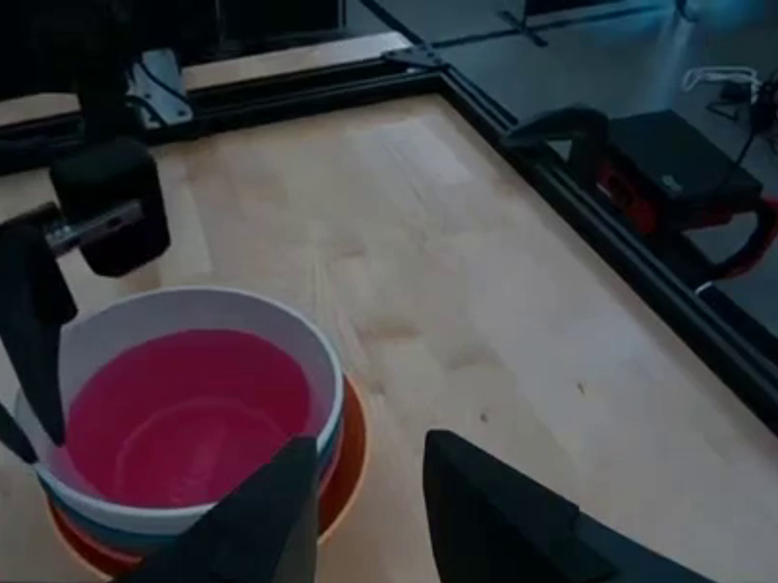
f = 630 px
Say the white bowl near (174,309) is blown rightward. Does it drift toward the middle or the edge of the image?

The middle.

Where would you grab the white bowl near (174,309), its right or left side, to pull it in toward the middle of the image?

Right.

